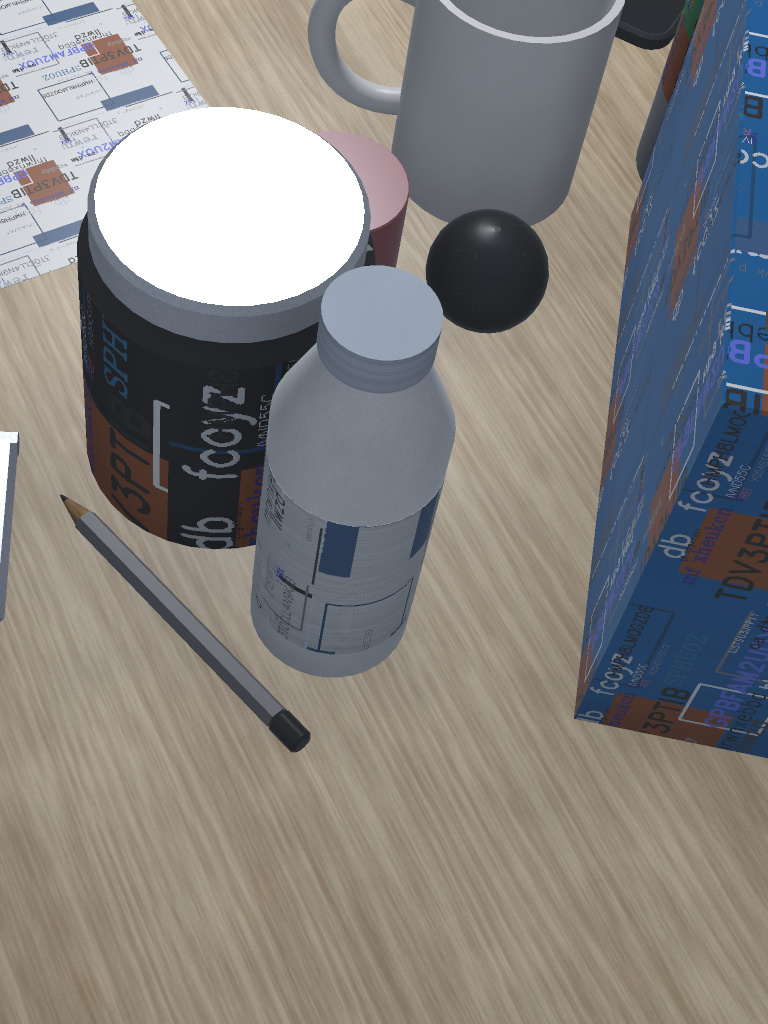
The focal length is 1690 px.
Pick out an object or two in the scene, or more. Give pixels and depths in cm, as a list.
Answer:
- bottle [352,477]: 43.0 cm
- ball [487,270]: 56.5 cm

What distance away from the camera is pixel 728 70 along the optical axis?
47.4 cm

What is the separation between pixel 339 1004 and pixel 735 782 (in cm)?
14.0

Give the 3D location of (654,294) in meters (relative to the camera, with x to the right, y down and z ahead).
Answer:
(0.085, -0.068, 0.530)

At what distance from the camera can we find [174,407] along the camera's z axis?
1.544 ft

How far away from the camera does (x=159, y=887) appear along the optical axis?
1.553 ft

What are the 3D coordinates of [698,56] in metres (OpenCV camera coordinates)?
(0.101, -0.146, 0.541)

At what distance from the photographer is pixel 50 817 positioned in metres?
0.48

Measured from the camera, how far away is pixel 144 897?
1.546 ft

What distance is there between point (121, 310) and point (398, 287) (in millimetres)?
85

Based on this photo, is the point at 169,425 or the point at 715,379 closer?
the point at 715,379

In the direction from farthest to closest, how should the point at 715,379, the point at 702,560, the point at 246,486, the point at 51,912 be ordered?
the point at 246,486 → the point at 51,912 → the point at 702,560 → the point at 715,379

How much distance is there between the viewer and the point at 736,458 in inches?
15.72

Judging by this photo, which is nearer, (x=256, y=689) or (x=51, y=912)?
(x=51, y=912)

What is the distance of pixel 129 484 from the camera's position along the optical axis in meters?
0.51

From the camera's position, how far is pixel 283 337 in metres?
0.46

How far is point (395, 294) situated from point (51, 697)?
17.3cm

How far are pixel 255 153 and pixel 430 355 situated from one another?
9.8cm
